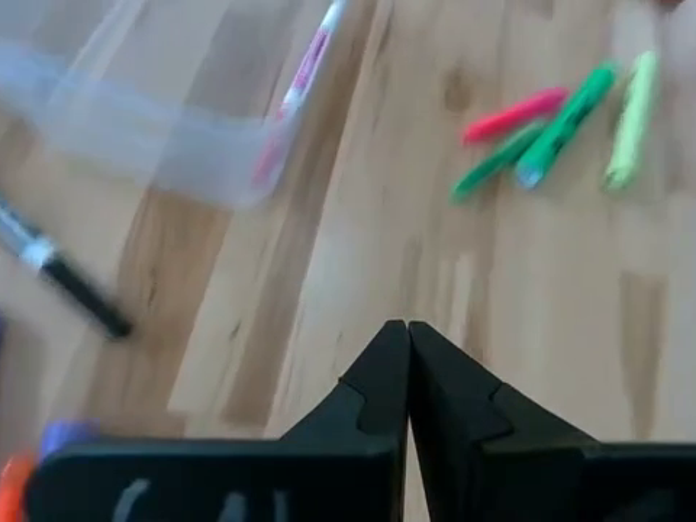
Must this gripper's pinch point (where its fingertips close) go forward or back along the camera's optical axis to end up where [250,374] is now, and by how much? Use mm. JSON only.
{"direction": "forward", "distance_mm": 108}

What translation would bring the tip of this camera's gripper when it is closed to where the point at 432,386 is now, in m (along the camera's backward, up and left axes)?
(0.031, -0.001, 0.001)

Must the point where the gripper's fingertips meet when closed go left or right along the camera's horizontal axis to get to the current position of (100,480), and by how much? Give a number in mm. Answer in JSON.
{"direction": "left", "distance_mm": 34}

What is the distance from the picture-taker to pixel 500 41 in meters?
0.327

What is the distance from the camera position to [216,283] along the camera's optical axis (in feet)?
0.752

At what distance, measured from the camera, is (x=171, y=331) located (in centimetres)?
21.8

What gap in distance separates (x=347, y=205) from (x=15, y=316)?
16.2 centimetres

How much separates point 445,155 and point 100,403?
22.0 cm

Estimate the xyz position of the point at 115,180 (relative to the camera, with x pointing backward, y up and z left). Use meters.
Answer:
(-0.239, 0.040, 0.116)

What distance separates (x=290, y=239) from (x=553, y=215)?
0.160 metres

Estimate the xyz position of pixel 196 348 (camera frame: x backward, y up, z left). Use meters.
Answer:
(-0.217, -0.040, 0.069)

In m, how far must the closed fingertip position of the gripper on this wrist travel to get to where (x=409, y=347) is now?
0.019

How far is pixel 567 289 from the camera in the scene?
0.867 feet

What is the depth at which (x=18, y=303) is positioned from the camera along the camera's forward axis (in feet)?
0.690

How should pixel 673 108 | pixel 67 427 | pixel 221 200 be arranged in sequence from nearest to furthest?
pixel 67 427
pixel 221 200
pixel 673 108

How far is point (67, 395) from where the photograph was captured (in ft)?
0.659

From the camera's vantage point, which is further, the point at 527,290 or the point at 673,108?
the point at 673,108

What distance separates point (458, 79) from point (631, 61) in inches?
5.97

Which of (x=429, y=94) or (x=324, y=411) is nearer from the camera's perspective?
(x=324, y=411)

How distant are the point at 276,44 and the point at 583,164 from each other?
210 mm

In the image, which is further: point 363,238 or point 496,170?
point 496,170

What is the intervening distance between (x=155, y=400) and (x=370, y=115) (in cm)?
19.3

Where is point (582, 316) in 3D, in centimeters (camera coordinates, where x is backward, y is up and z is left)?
(-25.9, -3.2, -13.3)

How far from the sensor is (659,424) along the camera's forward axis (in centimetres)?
24.4

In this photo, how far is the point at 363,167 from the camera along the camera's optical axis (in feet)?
0.880

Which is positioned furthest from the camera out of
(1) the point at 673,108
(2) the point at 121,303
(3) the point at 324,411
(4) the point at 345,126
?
(1) the point at 673,108

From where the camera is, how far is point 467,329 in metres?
0.244
